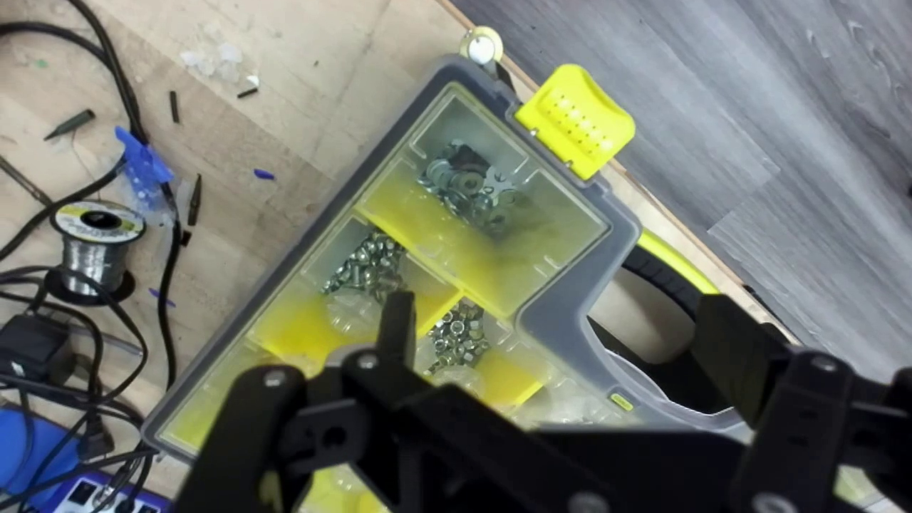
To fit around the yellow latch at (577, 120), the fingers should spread 2 inches.
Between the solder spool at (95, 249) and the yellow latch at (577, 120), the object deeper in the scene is the solder spool.
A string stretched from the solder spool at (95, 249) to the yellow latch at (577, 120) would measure 13 inches.
